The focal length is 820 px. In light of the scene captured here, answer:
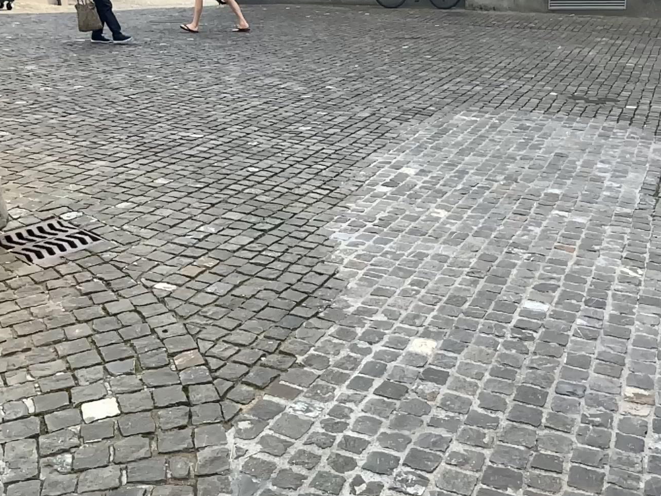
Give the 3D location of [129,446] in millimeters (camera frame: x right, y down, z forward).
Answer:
(-596, 586, 2479)

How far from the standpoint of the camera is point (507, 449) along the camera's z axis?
8.19 ft

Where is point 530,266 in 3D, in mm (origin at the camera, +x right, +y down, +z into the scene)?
(961, 88, 3895)

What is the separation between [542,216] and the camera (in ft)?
15.1

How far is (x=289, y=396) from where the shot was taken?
2740 millimetres

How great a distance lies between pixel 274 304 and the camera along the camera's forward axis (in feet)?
11.2

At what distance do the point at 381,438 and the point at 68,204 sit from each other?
276cm

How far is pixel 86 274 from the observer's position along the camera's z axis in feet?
12.2

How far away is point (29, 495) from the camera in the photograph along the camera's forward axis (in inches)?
89.4

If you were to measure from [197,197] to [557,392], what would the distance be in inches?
102

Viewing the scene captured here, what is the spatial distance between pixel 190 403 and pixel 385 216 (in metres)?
2.08

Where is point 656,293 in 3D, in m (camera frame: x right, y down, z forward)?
(1.48, 0.20, 3.66)

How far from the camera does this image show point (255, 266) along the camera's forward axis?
3784mm

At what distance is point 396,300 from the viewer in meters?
3.46

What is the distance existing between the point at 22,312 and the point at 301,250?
4.22 ft

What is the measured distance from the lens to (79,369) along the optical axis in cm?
290
